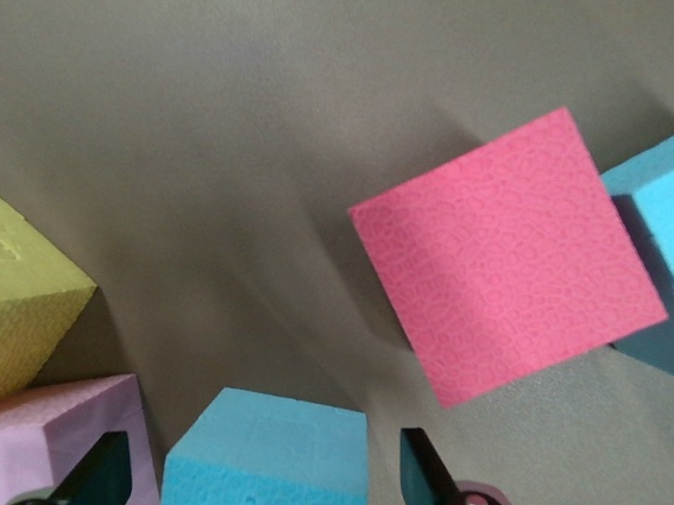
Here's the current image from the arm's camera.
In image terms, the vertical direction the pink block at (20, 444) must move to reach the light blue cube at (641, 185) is up.
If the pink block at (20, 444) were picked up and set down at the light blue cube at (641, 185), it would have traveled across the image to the right.
